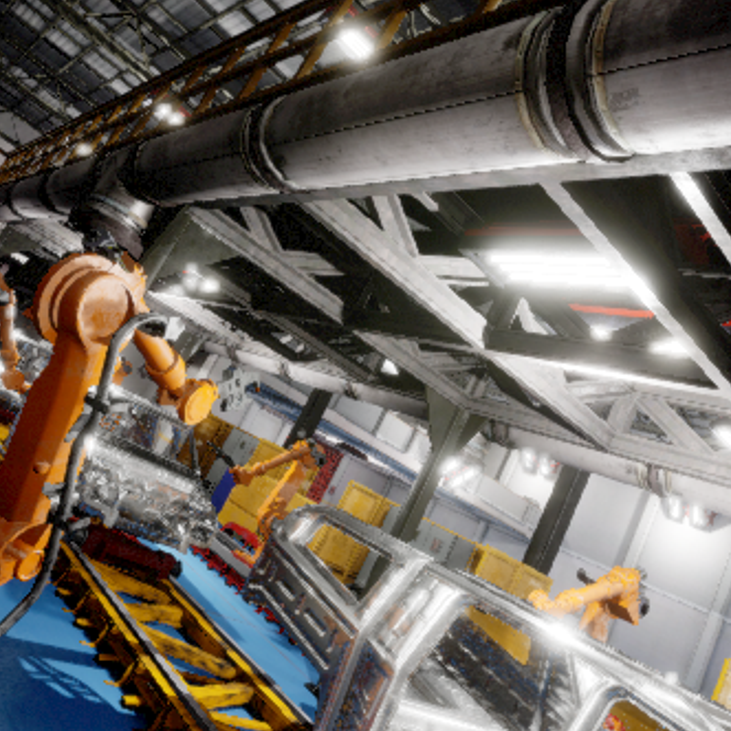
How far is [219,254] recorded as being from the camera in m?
6.22

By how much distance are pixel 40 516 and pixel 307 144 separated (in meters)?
2.01

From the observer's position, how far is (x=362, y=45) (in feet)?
32.9

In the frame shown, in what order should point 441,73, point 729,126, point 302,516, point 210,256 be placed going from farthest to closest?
point 210,256
point 302,516
point 441,73
point 729,126

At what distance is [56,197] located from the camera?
288 inches

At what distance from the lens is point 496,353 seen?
17.5 ft

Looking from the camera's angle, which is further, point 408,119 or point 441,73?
point 408,119

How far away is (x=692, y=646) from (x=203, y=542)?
23.6m

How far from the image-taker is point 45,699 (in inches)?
184

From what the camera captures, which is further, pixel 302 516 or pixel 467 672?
pixel 467 672

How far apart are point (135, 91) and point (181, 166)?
20.3 feet

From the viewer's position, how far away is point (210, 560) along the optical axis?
1154 centimetres

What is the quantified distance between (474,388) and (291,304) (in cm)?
233

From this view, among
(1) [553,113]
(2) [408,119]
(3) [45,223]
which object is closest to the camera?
(1) [553,113]

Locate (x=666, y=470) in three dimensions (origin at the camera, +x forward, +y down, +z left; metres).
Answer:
(6.21, 0.93, -2.72)

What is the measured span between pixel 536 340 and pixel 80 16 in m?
14.1

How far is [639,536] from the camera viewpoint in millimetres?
28645

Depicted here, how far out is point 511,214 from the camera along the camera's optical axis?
16.1 feet

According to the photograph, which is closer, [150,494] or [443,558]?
[150,494]

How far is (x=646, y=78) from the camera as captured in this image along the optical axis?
181cm

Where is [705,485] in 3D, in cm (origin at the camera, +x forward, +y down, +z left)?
(587, 102, -292)

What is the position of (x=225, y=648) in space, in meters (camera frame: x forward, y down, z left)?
(6.74, 2.61, 1.27)

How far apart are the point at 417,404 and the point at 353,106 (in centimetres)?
638
